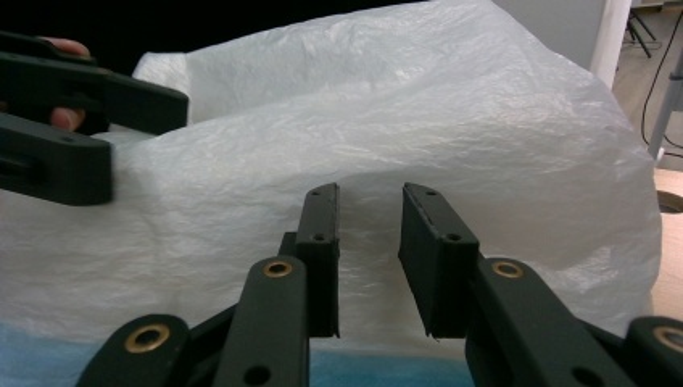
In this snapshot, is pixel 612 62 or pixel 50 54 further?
pixel 612 62

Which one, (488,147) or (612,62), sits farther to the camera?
(612,62)

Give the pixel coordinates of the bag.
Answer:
[484, 121]

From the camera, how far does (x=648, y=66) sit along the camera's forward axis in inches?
106.50

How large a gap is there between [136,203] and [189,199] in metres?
0.019

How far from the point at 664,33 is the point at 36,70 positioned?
4.812 meters

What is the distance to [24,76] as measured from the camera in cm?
15.8

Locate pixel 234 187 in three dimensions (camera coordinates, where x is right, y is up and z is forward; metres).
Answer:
(-0.035, 0.002, 0.117)

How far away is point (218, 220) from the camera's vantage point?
0.117 m

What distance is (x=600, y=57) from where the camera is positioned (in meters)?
1.529

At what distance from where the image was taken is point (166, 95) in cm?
17.3

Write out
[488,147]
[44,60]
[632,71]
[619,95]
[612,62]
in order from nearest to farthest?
[488,147] → [44,60] → [612,62] → [619,95] → [632,71]

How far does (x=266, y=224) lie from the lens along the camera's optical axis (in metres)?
0.116

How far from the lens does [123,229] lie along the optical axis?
4.75 inches

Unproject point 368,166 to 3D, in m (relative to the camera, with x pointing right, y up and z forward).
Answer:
(0.009, 0.009, 0.110)

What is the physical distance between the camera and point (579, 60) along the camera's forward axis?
1458 millimetres

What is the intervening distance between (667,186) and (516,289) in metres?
0.487

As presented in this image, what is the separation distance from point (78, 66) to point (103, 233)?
0.334 ft
